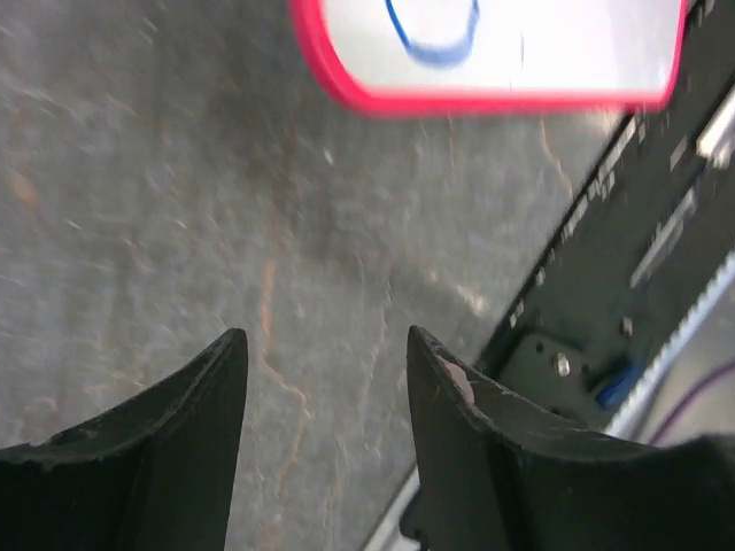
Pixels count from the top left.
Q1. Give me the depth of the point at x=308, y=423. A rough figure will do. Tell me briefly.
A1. It's roughly 373 millimeters from the lens.

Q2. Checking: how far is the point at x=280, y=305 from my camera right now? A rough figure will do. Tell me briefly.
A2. About 345 millimeters.

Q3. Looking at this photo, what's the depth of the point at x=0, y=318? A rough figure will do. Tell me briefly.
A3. Roughly 328 millimeters.

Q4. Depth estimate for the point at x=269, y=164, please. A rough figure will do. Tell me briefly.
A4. Roughly 318 millimeters.

